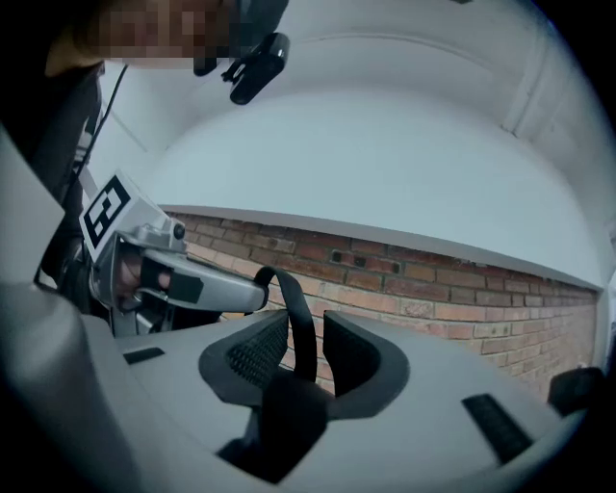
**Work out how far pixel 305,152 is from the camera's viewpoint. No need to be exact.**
51 cm

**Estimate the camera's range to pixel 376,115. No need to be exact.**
56 cm

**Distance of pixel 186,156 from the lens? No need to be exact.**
88 cm

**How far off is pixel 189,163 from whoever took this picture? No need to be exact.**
79 cm

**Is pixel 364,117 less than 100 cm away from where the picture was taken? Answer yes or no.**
yes

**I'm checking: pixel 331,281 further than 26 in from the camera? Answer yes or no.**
no

